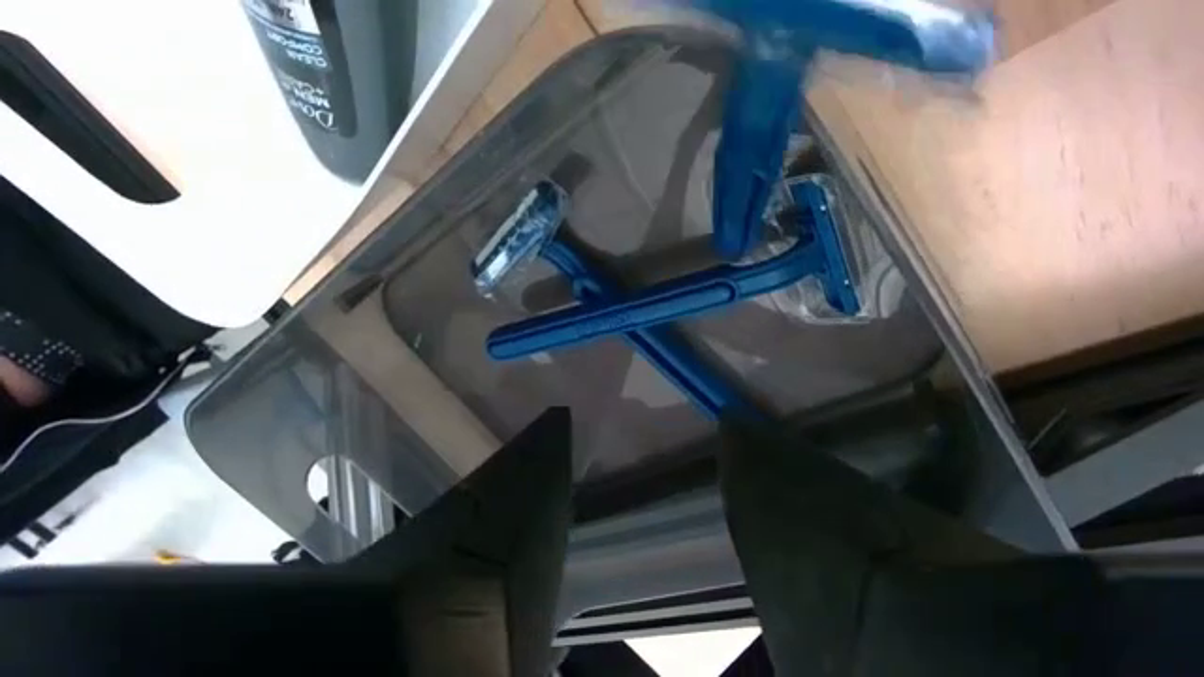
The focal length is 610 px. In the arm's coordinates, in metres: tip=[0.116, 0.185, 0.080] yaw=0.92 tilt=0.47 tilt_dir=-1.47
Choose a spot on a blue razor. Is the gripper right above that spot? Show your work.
Blue razor: at (725, 284)
Where the gripper would land: (727, 261)
Gap right in the image ≈ 0.001 m
Gap up in the image ≈ -0.004 m
Image right, in the arm's axes = (cos(yaw), sin(yaw)) = (cos(0.92), sin(0.92)) = (0.606, 0.796)
Image up, in the arm's axes = (-sin(yaw), cos(yaw)) = (-0.796, 0.606)
Move = gap right * image right + gap up * image up = 0.001 * (0.606, 0.796) + (-0.004) * (-0.796, 0.606) = (0.004, -0.002) m
Goal = tip + move = (0.116, 0.185) + (0.004, -0.002) = (0.120, 0.183) m
Length of the move = sqrt(0.004^2 + (-0.002)^2) = 0.004 m
Lined up (within 0.02 m)? 0.004 < 0.02, so yes
